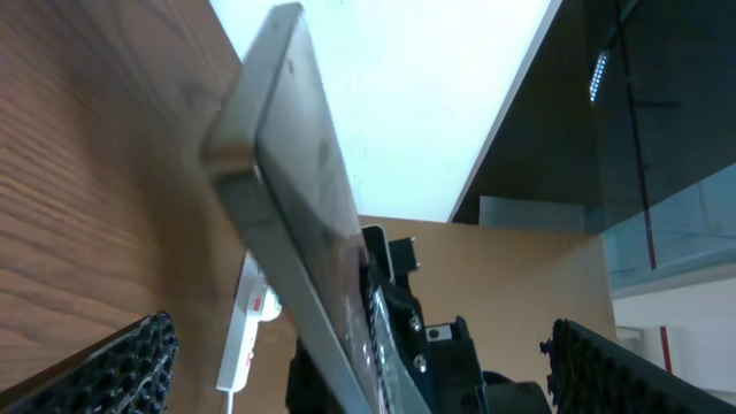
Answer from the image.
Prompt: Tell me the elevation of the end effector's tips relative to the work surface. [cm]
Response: 22.6 cm

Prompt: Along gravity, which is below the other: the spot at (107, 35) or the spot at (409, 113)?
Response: The spot at (107, 35)

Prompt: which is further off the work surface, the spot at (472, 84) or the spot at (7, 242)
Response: The spot at (472, 84)

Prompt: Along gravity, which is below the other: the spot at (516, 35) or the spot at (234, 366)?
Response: The spot at (234, 366)

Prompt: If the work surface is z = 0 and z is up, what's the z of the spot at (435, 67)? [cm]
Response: 26.0 cm

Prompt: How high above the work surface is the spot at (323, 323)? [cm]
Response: 21.7 cm

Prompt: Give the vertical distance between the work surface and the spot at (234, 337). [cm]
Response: 1.8 cm

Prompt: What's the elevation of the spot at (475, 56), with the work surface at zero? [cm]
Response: 30.5 cm

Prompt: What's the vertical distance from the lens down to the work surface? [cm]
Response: 22.9 cm

